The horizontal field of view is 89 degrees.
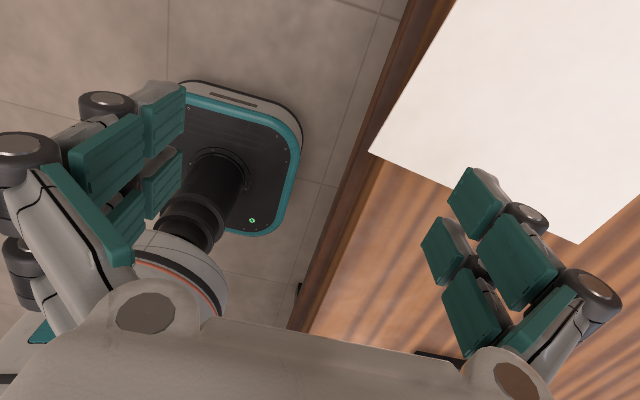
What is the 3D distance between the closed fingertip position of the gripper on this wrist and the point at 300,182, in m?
1.140

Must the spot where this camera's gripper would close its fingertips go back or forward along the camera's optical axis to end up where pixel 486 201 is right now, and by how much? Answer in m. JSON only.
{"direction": "back", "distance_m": 0.024}

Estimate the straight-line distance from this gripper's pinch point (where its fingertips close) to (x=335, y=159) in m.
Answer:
1.087

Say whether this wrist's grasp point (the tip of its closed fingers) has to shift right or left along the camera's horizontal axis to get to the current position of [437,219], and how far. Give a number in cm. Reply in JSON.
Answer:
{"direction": "right", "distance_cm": 5.6}

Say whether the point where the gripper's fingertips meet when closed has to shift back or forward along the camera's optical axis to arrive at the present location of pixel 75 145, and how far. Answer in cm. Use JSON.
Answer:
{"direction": "back", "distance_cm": 6.5}

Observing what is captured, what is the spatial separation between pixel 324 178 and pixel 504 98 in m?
0.952

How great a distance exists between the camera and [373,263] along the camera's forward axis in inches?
18.58

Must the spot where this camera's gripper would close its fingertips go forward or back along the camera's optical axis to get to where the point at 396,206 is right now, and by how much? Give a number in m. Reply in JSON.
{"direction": "forward", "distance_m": 0.268}

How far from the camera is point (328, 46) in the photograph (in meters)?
1.012

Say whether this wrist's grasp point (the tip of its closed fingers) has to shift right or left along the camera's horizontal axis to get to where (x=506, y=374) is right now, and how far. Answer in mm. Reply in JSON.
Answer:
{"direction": "right", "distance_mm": 33}

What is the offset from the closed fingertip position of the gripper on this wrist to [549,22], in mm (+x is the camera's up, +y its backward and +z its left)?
(149, -148, -207)

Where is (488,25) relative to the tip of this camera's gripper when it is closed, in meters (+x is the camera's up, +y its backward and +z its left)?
(0.148, -0.151, -0.153)

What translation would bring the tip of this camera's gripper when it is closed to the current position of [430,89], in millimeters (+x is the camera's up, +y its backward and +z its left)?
(101, -184, -112)

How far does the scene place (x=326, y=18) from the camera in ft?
3.184

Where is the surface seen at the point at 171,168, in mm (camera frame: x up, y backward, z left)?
(13, -133, 60)

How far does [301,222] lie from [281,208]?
0.964ft

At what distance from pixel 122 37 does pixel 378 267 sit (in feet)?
3.483

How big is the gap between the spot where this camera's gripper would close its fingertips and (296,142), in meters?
0.857

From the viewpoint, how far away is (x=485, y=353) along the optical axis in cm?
6.1

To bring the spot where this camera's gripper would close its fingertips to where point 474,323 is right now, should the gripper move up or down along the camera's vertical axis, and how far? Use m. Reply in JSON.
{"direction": "down", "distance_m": 0.055}
